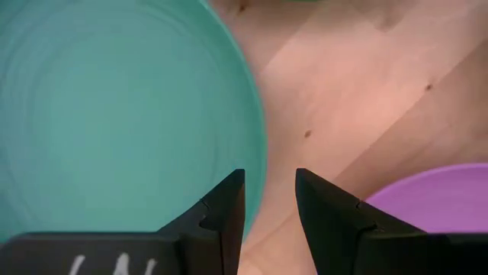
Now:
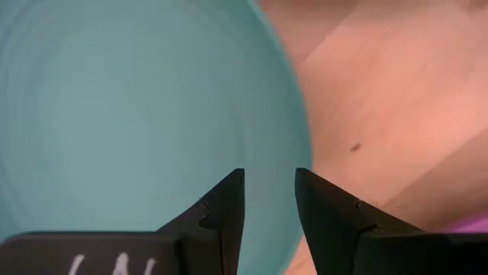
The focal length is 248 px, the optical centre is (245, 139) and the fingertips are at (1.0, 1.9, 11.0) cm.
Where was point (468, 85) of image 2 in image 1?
[389, 81]
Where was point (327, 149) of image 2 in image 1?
[283, 138]
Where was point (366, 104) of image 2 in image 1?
[313, 99]
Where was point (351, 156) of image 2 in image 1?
[305, 142]
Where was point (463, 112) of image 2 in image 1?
[388, 102]
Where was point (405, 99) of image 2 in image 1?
[343, 94]
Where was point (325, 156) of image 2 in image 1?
[282, 144]
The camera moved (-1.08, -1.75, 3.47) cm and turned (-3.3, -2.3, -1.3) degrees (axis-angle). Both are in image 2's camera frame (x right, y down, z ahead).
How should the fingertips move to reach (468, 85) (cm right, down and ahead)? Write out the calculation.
In image 1: (389, 81)
Lens distortion: small
Without the rotation = (389, 81) rotated by (3.3, 2.3, 1.3) degrees = (406, 68)
Shift in x = 406 - 468 = -62 px
Pixels from centre = 406 - 245 = 161 px
Depth = (focal length * move right - pixels from centre * move ahead) / shift = (248 * (-1.08) - 161 * 3.47) / (-62) = (-267.84 - 558.67) / (-62) = -826.51 / (-62) = 13.3 cm
Right of the camera ~ 12.1 cm
Down from the camera ~ -3.0 cm
Offset = (right, down, depth) - fingertips = (12.1, -3.0, 13.3) - (1.0, 1.9, 11.0) = (11.1, -4.9, 2.3) cm
Between the fingers? no
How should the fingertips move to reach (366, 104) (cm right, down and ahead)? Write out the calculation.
In image 1: (313, 99)
Lens distortion: small
Without the rotation = (313, 99) rotated by (3.3, 2.3, 1.3) degrees = (326, 85)
Shift in x = 326 - 366 = -40 px
Pixels from centre = 326 - 245 = 81 px
Depth = (focal length * move right - pixels from centre * move ahead) / shift = (248 * (-1.08) - 81 * 3.47) / (-40) = (-267.84 - 281.07) / (-40) = -548.91 / (-40) = 13.7 cm
Right of the camera = (x - centre x) * depth / focal length = (366 - 245) * 13.7 / 248 = 6.7 cm
Down from the camera = (y - centre y) * depth / focal length = (104 - 139) * 13.7 / 248 = -1.9 cm
Offset = (right, down, depth) - fingertips = (6.7, -1.9, 13.7) - (1.0, 1.9, 11.0) = (5.7, -3.8, 2.7) cm
Between the fingers? no
